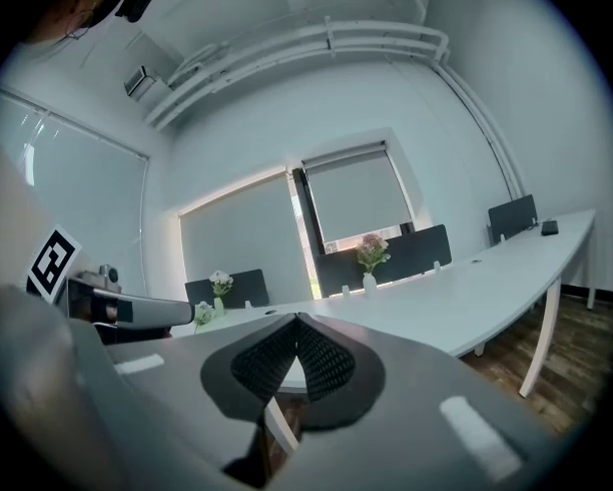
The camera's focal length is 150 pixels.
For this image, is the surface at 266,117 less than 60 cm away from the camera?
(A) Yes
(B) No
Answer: (B)
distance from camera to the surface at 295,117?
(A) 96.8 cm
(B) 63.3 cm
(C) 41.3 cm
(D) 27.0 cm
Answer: (A)
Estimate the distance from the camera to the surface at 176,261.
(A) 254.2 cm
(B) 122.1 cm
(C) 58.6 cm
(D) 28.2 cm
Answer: (B)
